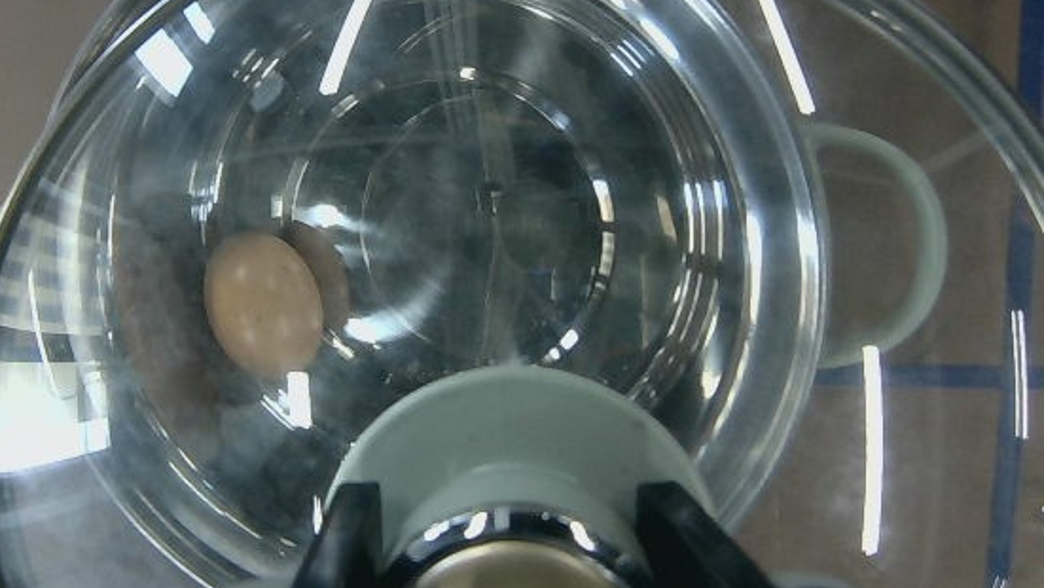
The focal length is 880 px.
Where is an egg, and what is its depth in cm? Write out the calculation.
Pixel: (262, 293)
Endpoints: (243, 234), (283, 375)
Size in pixels = √((283 - 243)² + (375 - 234)²) = 147 px
Actual size ≈ 4.8 cm
Depth = focal length × actual size / size in pixels = 880 × 4.8 / 147 = 28.7 cm
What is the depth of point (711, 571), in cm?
12.1
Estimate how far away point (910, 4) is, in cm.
17.4
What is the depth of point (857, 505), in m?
0.379
